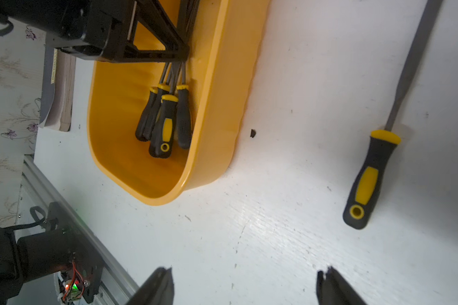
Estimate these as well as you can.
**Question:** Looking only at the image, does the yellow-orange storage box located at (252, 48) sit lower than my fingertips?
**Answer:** no

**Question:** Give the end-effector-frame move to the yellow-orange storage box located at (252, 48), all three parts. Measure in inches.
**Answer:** 0.4 inches right, then 2.8 inches up, then 5.5 inches forward

